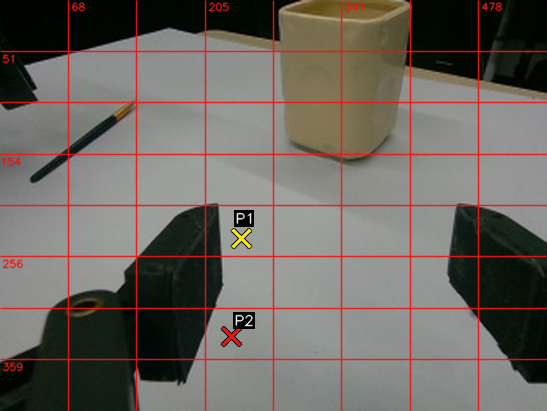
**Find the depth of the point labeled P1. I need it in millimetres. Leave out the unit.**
246

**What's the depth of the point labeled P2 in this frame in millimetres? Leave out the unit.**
190

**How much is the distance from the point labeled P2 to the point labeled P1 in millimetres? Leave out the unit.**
72

